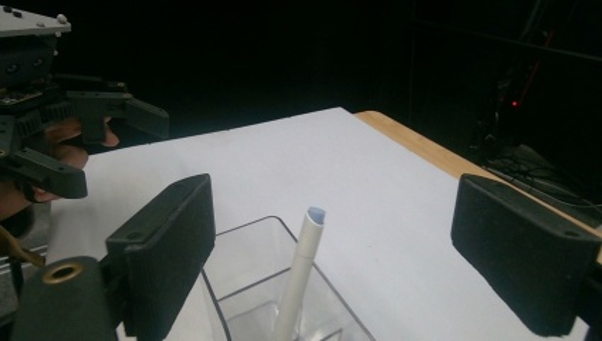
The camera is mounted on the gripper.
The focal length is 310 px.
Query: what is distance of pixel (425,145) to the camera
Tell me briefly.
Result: 0.6 metres from the camera.
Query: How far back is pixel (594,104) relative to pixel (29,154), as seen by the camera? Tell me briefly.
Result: Roughly 1.3 metres farther from the camera.
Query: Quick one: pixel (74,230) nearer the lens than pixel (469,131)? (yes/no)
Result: yes
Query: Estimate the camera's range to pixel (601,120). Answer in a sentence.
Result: It's about 1.5 metres away.
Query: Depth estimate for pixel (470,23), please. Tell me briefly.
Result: Roughly 1.6 metres from the viewpoint.
